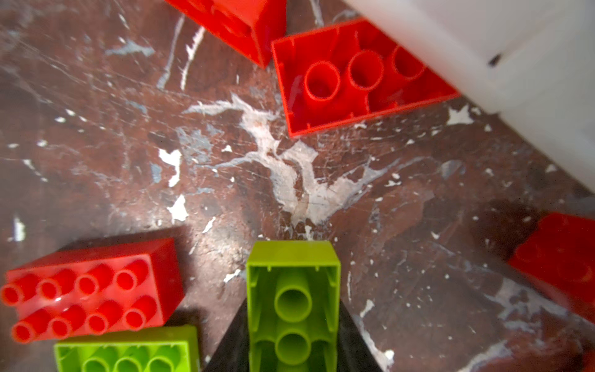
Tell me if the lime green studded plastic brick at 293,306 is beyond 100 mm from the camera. No.
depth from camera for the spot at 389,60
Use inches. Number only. 3.0
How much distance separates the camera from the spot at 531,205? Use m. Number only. 0.103
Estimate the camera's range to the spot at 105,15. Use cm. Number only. 9.4
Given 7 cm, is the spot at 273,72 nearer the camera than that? No.
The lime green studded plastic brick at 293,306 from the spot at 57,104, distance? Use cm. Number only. 13.7
